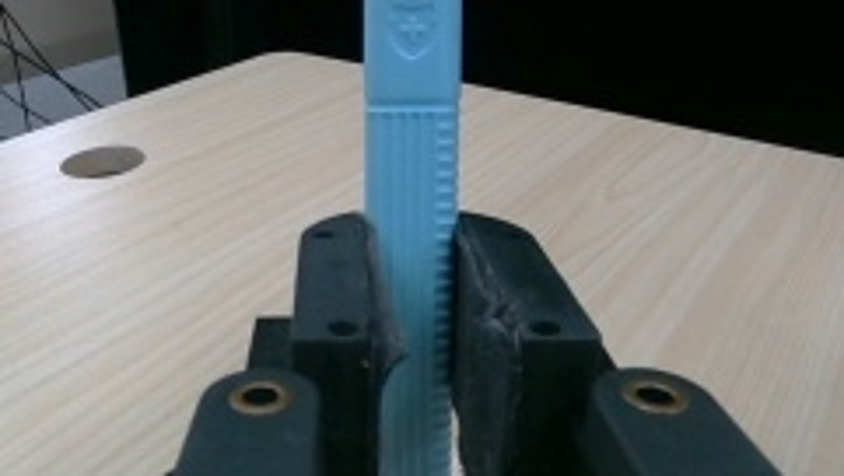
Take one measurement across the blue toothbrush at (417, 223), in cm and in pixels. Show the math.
Physical span ≈ 1.1 cm
Edges: (369, 223), (457, 223)
Span in pixels = 457 - 369 = 88 px
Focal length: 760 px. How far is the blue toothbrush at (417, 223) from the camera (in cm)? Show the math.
Distance = focal length * physical span / span in pixels = 760 * 1.1 / 88 = 9.5 cm
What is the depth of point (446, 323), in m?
0.097
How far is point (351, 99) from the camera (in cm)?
55.0
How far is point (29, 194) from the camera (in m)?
0.419
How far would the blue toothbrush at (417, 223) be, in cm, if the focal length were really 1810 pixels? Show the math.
Distance = focal length * physical span / span in pixels = 1810 * 1.1 / 88 = 22.6 cm
